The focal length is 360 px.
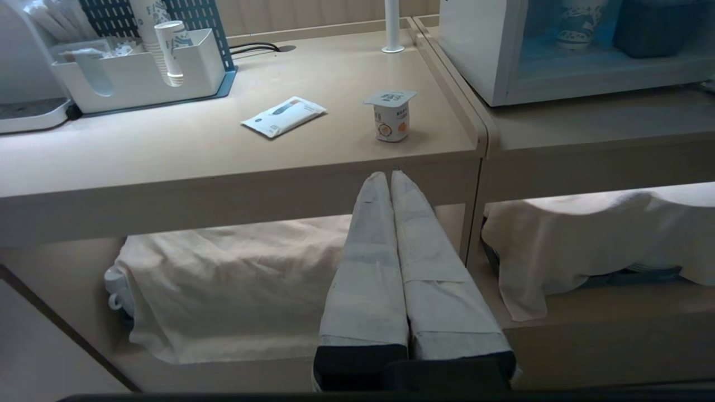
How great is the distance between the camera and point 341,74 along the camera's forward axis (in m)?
0.793

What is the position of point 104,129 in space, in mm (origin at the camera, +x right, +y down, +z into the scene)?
(-483, -145, 688)

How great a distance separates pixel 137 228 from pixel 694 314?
1189 mm

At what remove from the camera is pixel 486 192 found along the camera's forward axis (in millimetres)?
576

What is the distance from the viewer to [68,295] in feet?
2.495

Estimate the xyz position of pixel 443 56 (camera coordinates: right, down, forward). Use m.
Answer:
(0.180, -0.311, 0.753)

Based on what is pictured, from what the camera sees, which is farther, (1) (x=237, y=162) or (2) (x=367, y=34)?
(2) (x=367, y=34)

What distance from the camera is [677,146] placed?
518mm

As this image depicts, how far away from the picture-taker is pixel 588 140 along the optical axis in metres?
0.512

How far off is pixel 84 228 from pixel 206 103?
1.057 ft

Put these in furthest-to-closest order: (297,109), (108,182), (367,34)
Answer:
1. (367,34)
2. (297,109)
3. (108,182)

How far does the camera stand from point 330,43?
3.262 feet

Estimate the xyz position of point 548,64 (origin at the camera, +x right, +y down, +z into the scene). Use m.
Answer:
(0.317, -0.232, 0.594)

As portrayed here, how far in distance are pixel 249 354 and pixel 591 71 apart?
0.890 m

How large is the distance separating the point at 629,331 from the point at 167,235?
114.4 centimetres

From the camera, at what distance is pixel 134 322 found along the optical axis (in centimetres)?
89.2

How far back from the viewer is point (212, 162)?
1.808 feet

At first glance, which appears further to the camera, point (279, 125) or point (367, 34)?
point (367, 34)

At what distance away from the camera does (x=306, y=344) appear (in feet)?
2.796

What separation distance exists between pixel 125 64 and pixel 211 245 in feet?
1.366

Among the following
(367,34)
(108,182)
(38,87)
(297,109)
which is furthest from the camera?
(367,34)

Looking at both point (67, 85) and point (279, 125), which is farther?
point (67, 85)

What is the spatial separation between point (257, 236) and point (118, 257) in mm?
330
